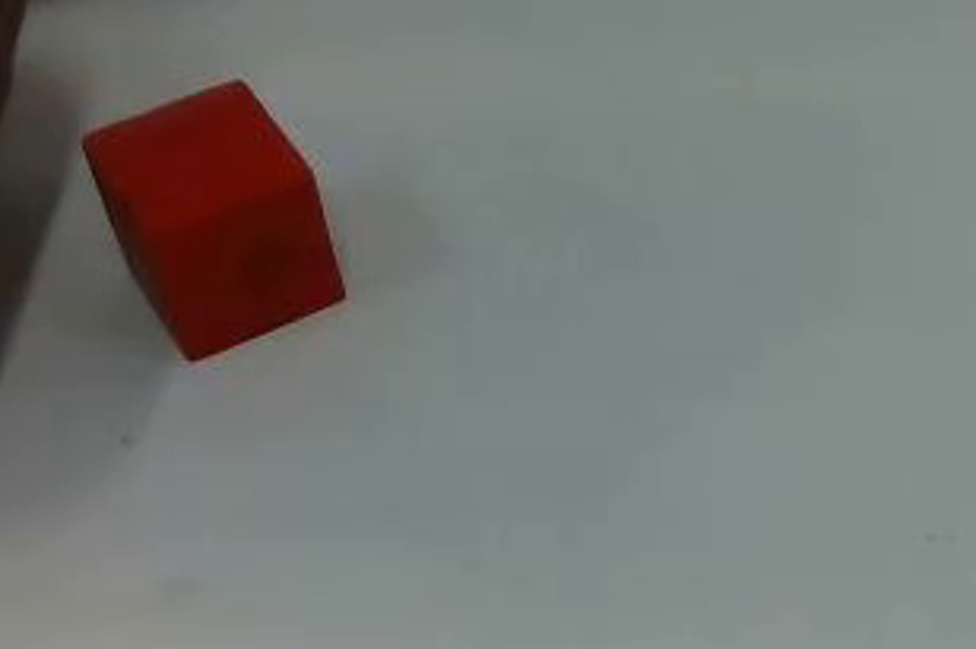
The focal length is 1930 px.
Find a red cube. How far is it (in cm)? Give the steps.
Position in the image: (213, 210)
Endpoints: (174, 103), (264, 329)
Span in pixels = sqrt((264 - 174)^2 + (329 - 103)^2) = 243 px
Actual span: about 6.6 cm
Distance = focal length * actual span / span in pixels = 1930 * 6.6 / 243 = 52.4 cm
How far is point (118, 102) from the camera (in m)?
0.62
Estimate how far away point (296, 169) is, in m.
0.52
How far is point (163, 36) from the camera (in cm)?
64.4
